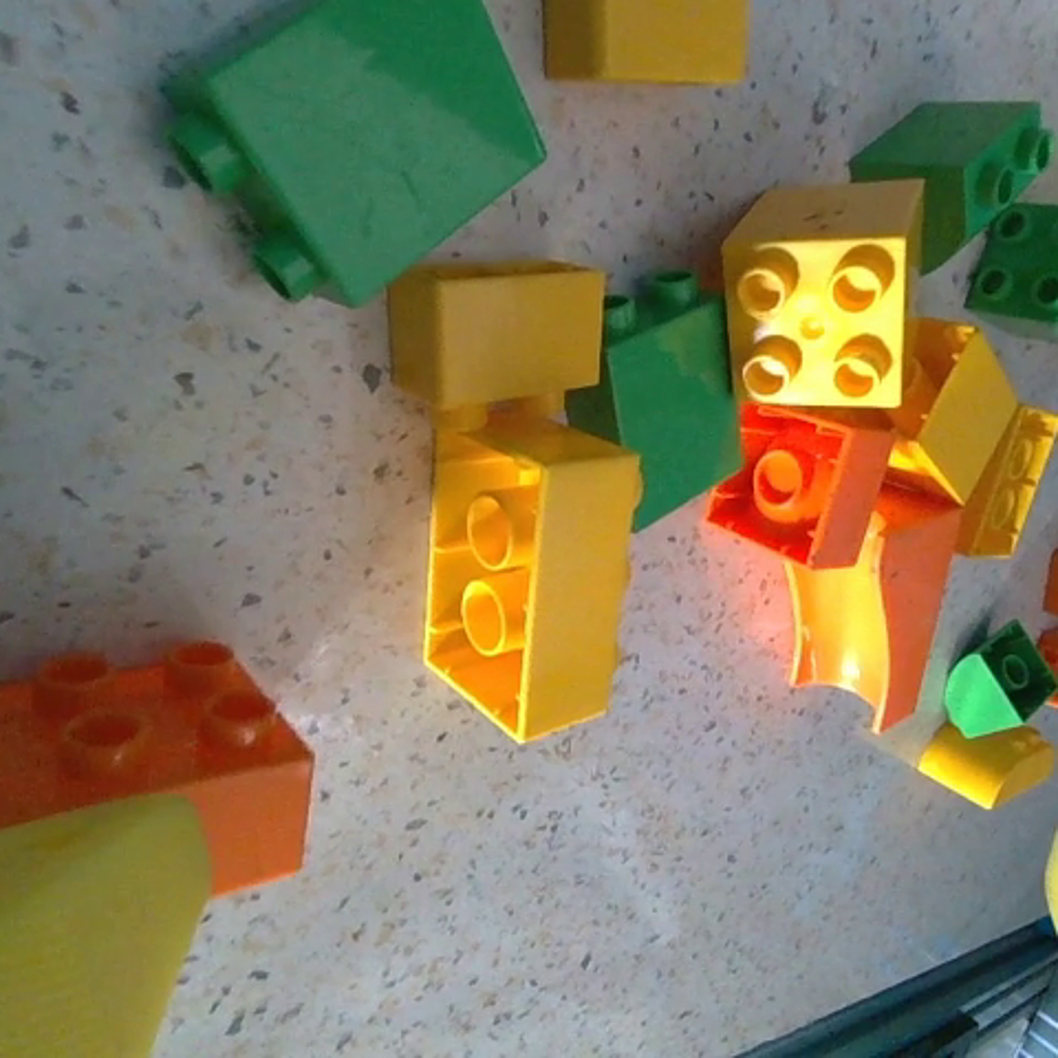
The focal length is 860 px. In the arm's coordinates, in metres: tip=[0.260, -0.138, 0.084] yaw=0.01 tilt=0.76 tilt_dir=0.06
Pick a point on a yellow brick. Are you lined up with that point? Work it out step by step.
Yellow brick: at (525, 574)
Going straight down, the gripper lands at: (321, 596)
Offset right in the picture ≈ 0.024 m
Offset up in the picture ≈ 0.006 m
Picture right, in the arm's axes = (cos(yaw), sin(yaw)) = (cos(0.01), sin(0.01)) = (1.000, 0.010)
Picture up, in the arm's axes = (-sin(yaw), cos(yaw)) = (-0.010, 1.000)
Move = offset right * picture right + offset up * picture up = 0.024 * (1.000, 0.010) + 0.006 * (-0.010, 1.000) = (0.024, 0.006) m
Target = tip + move = (0.260, -0.138) + (0.024, 0.006) = (0.284, -0.132) m
Distance to move = sqrt(0.024^2 + 0.006^2) = 0.025 m
Lined up (within 0.02 m)? 0.025 >= 0.02, so no
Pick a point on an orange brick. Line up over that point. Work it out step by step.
Orange brick: at (95, 739)
Going straight down, the gripper lands at: (321, 596)
Offset right in the picture ≈ -0.039 m
Offset up in the picture ≈ 0.003 m
Picture right, in the arm's axes = (cos(yaw), sin(yaw)) = (cos(0.01), sin(0.01)) = (1.000, 0.010)
Picture up, in the arm's axes = (-sin(yaw), cos(yaw)) = (-0.010, 1.000)
Move = offset right * picture right + offset up * picture up = -0.039 * (1.000, 0.010) + 0.003 * (-0.010, 1.000) = (-0.039, 0.003) m
Target = tip + move = (0.260, -0.138) + (-0.039, 0.003) = (0.221, -0.135) m
Distance to move = sqrt((-0.039)^2 + 0.003^2) = 0.039 m
Lined up before the move (within 0.02 m)? 0.039 >= 0.02, so no
